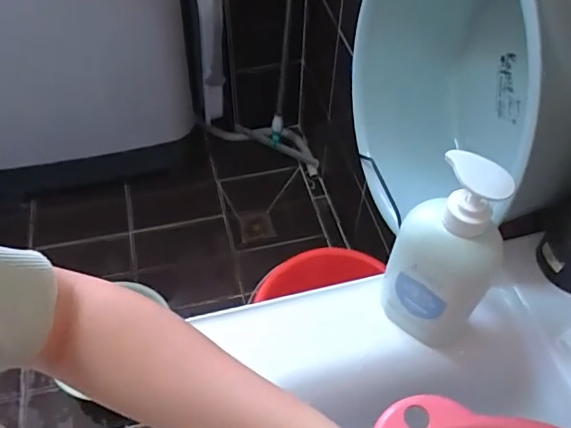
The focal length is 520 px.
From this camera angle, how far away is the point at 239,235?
1.702 meters

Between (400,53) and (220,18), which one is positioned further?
(220,18)

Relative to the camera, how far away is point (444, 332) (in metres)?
0.506

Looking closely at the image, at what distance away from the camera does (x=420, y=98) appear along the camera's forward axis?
32.27 inches

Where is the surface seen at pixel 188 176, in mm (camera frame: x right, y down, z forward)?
(-373, -143, 1982)

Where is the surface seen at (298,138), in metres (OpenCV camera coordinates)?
(0.049, -0.278, 1.915)

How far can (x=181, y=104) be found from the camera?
167.1cm

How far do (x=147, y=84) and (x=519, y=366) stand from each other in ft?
4.451

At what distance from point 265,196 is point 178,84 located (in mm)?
503

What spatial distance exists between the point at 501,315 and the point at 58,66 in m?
1.350

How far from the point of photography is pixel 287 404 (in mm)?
322

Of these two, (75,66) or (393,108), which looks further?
(75,66)

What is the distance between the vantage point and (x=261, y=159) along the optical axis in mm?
1962

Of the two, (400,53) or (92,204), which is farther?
(92,204)

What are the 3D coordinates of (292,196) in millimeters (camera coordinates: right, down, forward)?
(26, -61, 1822)

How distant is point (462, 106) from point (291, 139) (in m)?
1.164

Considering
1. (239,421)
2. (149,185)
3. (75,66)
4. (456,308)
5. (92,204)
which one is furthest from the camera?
(149,185)

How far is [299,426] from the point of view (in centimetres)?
30.8

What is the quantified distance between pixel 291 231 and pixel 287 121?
0.430 meters

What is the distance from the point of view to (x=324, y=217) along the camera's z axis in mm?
1783

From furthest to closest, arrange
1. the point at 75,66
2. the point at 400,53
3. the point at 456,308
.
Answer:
the point at 75,66
the point at 400,53
the point at 456,308

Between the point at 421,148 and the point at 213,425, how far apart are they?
0.661 metres

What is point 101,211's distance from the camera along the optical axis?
1.694 metres
